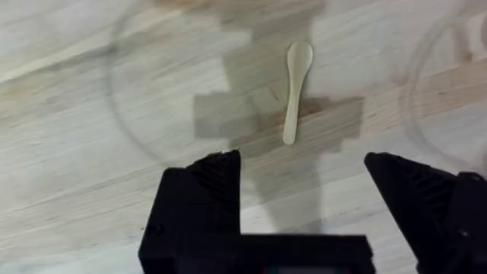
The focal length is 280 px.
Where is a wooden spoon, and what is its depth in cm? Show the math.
Location: (300, 53)
Edges: (295, 137), (300, 42)
Span in pixels = sqrt((300 - 295)**2 + (137 - 42)**2) = 95 px
Actual span ~ 10.1 cm
Depth = focal length * actual span / span in pixels = 280 * 10.1 / 95 = 29.8 cm
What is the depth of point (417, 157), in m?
0.327
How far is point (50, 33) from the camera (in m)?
0.273
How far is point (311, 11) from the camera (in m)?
0.274
